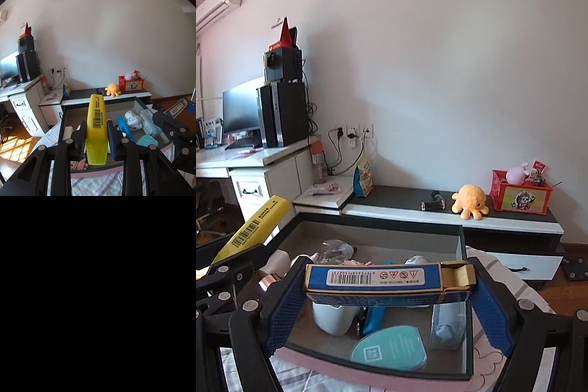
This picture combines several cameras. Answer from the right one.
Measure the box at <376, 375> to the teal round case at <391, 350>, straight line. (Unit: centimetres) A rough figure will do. 3
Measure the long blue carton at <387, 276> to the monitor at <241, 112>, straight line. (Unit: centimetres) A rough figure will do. 173
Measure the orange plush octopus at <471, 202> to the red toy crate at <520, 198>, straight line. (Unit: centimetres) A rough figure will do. 30
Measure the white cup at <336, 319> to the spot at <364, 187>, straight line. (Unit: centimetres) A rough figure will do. 112
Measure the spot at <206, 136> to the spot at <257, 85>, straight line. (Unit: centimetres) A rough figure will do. 101
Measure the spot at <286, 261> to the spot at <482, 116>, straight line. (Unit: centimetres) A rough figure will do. 122
